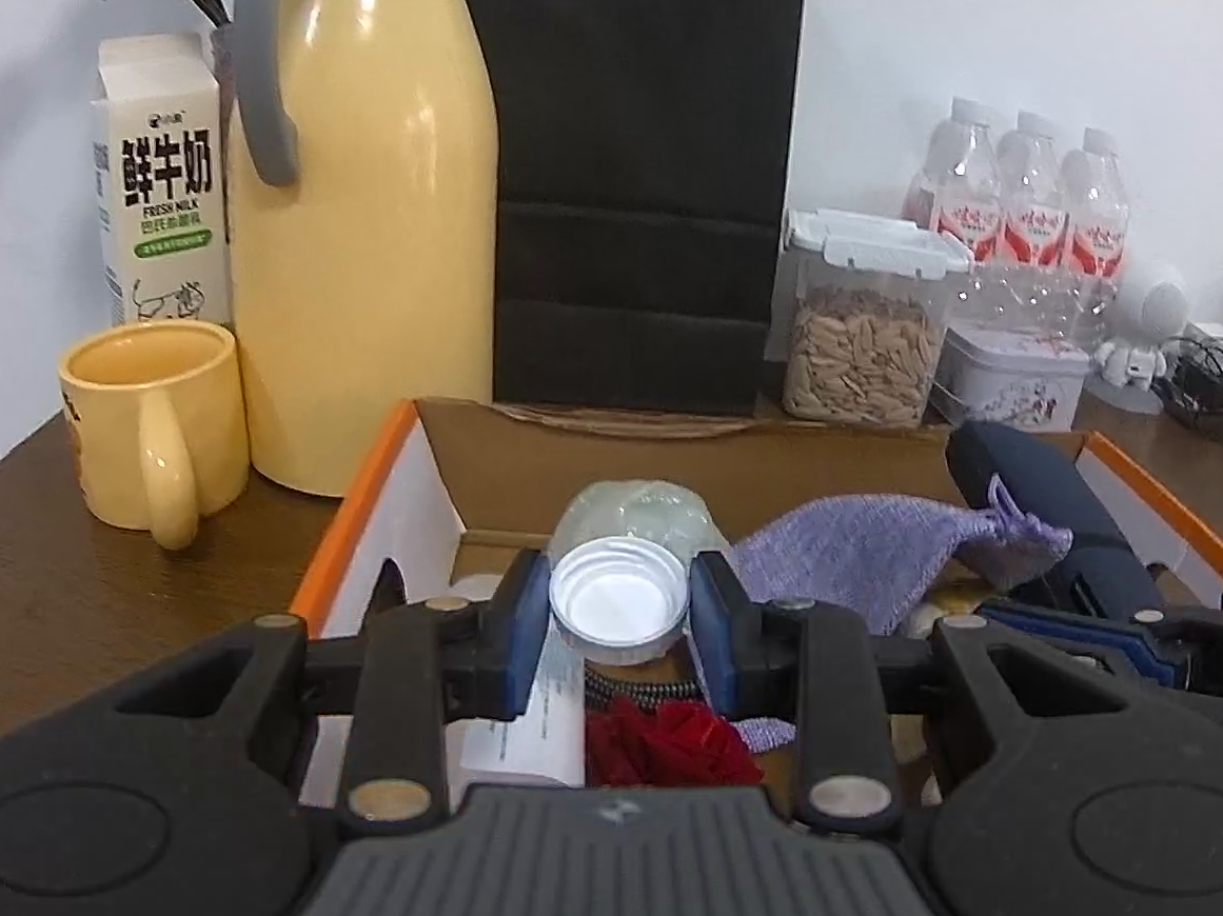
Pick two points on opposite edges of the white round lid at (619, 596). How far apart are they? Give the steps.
True size: about 2.4 cm
Edges: (617, 536), (622, 666)
Size in the image = sqrt((622 - 617)^2 + (666 - 536)^2) = 130 px
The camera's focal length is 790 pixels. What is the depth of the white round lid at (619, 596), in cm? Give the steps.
Depth = focal length * true size / size in the image = 790 * 2.4 / 130 = 14.6 cm
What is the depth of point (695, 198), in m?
0.472
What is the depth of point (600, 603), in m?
0.140
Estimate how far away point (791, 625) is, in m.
0.103
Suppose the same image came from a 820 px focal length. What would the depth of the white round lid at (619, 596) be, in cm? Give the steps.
Depth = focal length * true size / size in the image = 820 * 2.4 / 130 = 15.1 cm
